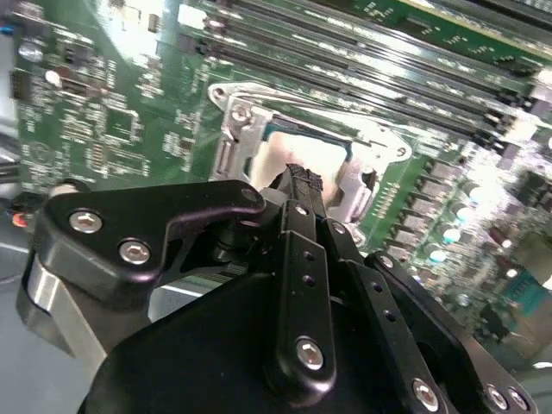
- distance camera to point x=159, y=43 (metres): 0.153
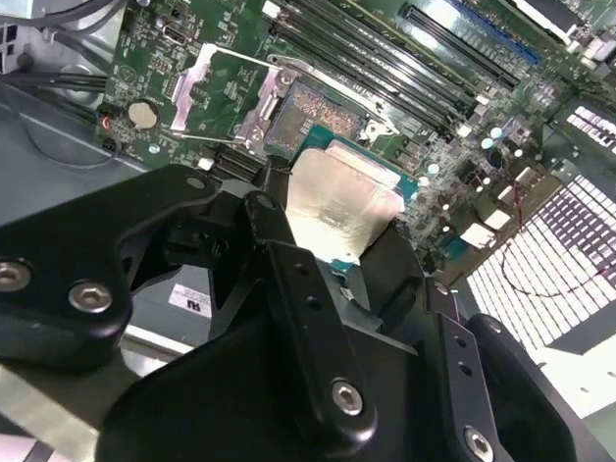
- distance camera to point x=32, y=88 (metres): 0.287
